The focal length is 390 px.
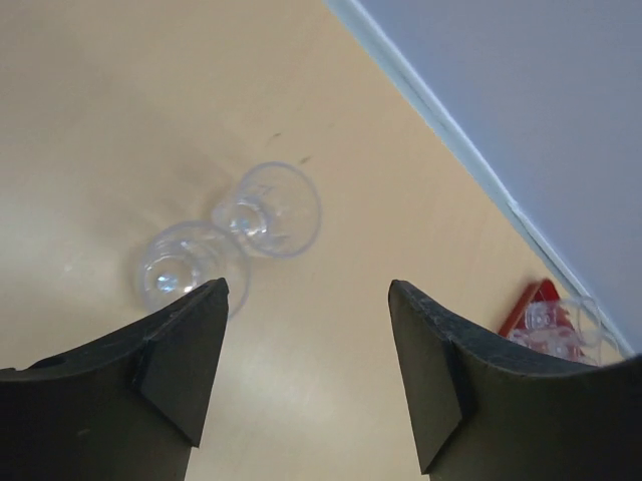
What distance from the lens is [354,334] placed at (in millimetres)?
369

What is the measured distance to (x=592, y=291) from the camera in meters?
0.662

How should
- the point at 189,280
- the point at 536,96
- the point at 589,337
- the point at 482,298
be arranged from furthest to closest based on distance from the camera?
1. the point at 589,337
2. the point at 482,298
3. the point at 536,96
4. the point at 189,280

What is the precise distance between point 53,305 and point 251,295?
0.132 meters

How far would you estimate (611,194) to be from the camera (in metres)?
0.484

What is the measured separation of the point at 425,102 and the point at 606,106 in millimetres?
184

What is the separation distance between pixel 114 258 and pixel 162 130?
99mm

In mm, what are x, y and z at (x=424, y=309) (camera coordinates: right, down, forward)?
(28, 18, 111)

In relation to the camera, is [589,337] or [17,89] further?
[589,337]

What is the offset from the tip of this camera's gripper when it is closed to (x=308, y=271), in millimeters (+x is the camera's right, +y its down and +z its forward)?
(-8, 6, 198)

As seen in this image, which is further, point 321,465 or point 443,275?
point 443,275

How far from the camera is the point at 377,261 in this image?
1.299 feet

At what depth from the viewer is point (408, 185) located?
0.434 m

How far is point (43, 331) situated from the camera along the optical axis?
0.772 ft

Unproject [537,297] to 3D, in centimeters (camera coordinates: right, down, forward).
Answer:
(30.2, 7.2, 55.1)

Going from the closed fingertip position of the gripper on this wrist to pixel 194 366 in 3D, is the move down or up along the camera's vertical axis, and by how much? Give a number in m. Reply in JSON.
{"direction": "down", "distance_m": 0.018}

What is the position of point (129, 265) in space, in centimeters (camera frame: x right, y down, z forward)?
(-13.2, 1.3, 26.7)

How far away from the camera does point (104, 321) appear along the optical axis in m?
0.254

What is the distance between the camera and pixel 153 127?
0.936ft

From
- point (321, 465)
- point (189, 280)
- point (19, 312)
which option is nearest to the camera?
point (19, 312)

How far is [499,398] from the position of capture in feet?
0.195

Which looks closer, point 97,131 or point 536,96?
point 97,131

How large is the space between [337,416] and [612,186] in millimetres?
427

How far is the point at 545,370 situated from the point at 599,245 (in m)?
0.620

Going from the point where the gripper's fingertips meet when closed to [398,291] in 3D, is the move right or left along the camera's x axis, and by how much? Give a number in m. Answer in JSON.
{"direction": "right", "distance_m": 0.032}

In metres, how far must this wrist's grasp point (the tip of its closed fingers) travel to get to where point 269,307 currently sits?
0.180

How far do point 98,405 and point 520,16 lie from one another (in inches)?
17.51
